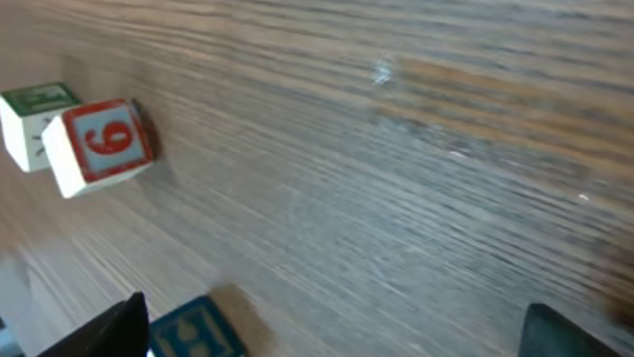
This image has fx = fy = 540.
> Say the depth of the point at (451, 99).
~10.9 cm
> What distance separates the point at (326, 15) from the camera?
~12.7 cm
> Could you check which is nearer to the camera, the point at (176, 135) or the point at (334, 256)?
the point at (334, 256)
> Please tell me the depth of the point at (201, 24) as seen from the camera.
~16.8 cm
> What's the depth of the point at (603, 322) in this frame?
~10.0 cm
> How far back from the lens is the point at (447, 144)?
~11.3 cm
